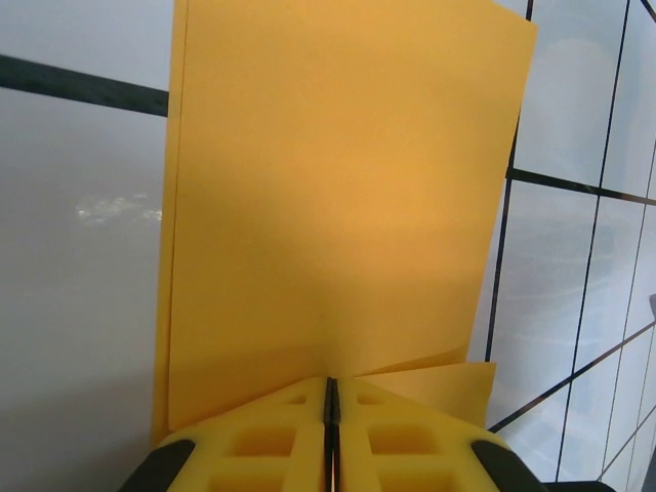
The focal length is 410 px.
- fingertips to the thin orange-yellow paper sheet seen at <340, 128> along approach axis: 2.1cm
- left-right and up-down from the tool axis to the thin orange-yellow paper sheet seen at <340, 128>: 0.2cm to the right / 5.6cm up
